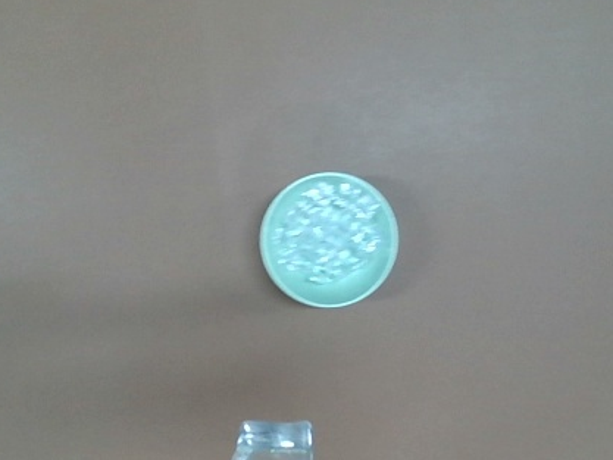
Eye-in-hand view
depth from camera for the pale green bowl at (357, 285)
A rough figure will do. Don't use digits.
Fifty-nine centimetres.
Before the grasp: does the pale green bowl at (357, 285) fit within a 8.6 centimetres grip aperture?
No.
